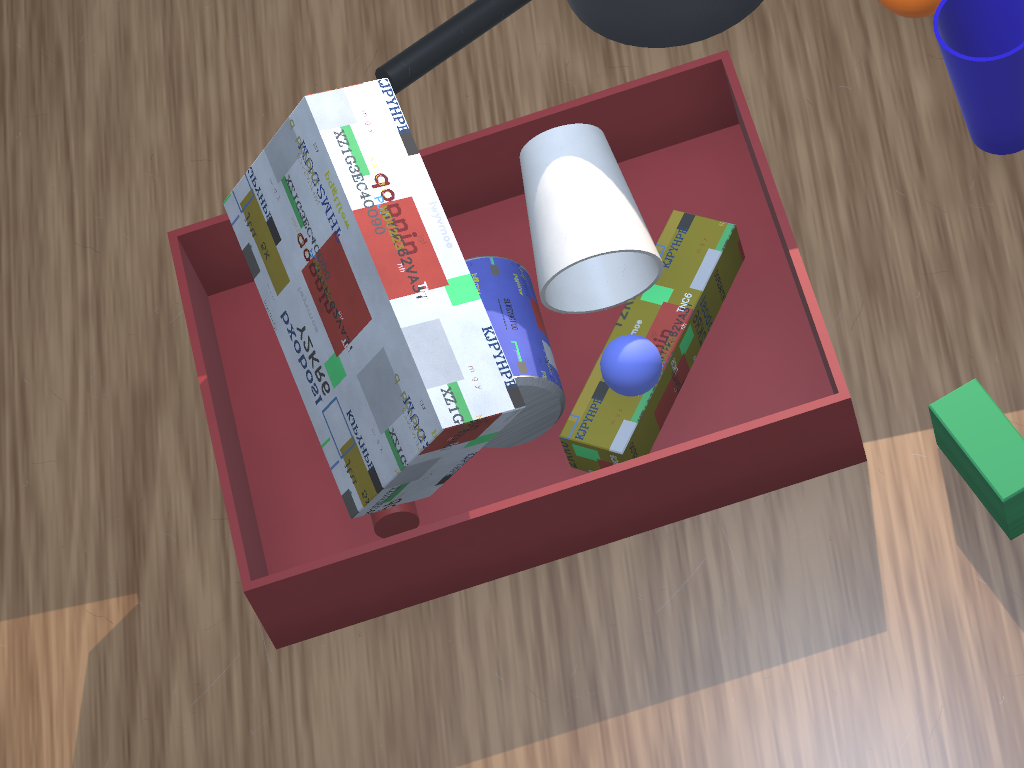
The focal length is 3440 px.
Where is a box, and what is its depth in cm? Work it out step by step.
Location: (371, 298)
Edges: (295, 109), (445, 480)
Apparent size = √((445 − 295)² + (480 − 109)²) = 400 px
True size ≈ 25.5 cm
Depth = focal length × true size ÷ apparent size = 3440 × 25.5 ÷ 400 = 219.3 cm
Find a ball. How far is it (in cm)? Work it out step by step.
Location: (631, 365)
Edges: (600, 365), (661, 365)
Apparent size = 661 − 600 = 61 px
True size ≈ 3.9 cm
Depth = focal length × true size ÷ apparent size = 3440 × 3.9 ÷ 61 = 219.9 cm
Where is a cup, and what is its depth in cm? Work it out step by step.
Location: (584, 223)
Edges: (536, 137), (613, 306)
Apparent size = √((613 − 536)² + (306 − 137)²) = 186 px
True size ≈ 12.2 cm
Depth = focal length × true size ÷ apparent size = 3440 × 12.2 ÷ 186 = 225.6 cm
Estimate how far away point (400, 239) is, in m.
2.100
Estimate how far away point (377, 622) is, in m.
2.217
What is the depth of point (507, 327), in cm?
223.1
